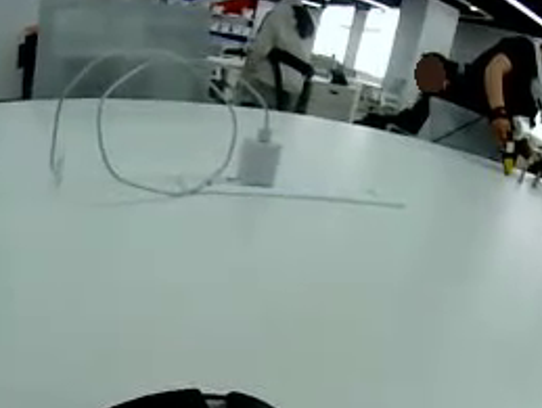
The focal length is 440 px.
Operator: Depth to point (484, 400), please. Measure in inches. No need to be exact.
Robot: Its depth is about 10 in.
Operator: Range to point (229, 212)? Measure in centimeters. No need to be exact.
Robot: Close to 45 cm.
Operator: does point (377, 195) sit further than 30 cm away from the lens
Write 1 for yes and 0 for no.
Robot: 1
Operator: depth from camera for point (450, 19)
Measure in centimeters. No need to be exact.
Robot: Roughly 584 cm from the viewpoint.
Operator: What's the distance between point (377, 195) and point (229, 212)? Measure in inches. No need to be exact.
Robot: My estimate is 11 in.
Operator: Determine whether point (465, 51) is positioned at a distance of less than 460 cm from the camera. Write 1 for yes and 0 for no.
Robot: 0
